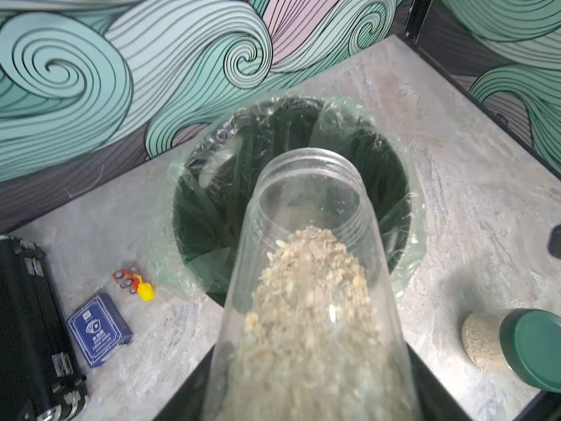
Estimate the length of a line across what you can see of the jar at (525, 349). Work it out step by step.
Actual size ≈ 8.1 cm
Edges: (516, 378), (538, 310)
Apparent size = √((538 − 516)² + (378 − 310)²) = 71 px
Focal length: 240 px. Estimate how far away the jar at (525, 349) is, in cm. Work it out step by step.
Depth = focal length × actual size ÷ apparent size = 240 × 8.1 ÷ 71 = 27.4 cm
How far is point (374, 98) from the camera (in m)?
0.560
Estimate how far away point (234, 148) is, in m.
0.235
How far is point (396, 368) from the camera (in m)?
0.063
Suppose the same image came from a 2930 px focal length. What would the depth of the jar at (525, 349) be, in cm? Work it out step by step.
Depth = focal length × actual size ÷ apparent size = 2930 × 8.1 ÷ 71 = 334.3 cm
